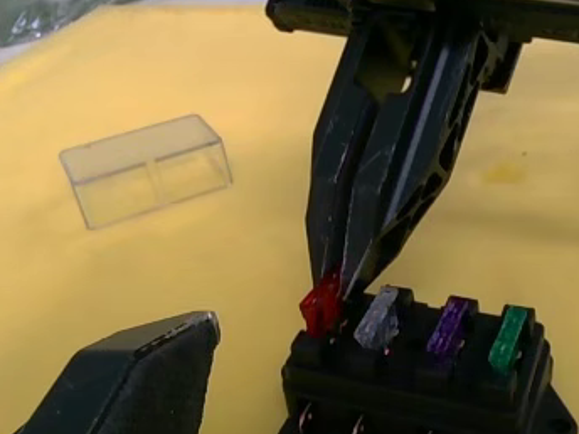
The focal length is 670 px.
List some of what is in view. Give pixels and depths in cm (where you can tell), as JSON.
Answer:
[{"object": "fuse box", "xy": [423, 416], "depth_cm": 15.1}, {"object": "clear cover", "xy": [147, 169]}]

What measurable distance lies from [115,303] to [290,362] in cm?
10.6

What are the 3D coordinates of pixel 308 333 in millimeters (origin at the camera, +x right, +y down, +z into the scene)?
(5, 30, 168)

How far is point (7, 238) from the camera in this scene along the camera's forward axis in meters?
0.303

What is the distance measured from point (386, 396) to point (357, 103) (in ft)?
0.243

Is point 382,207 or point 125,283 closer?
point 382,207

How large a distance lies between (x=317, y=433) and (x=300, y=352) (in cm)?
2.4

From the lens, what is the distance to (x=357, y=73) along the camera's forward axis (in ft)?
0.583

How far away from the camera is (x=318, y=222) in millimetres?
175

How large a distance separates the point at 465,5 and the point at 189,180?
0.596ft

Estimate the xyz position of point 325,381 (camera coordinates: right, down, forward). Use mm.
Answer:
(9, 40, 160)

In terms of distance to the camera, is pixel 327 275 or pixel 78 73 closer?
pixel 327 275

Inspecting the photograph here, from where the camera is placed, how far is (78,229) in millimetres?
301

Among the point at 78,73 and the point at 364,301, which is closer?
the point at 364,301

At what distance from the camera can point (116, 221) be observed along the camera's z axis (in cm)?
30.1

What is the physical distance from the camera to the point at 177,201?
30.7 cm

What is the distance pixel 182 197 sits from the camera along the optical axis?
30.9 cm

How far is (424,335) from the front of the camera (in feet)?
0.528
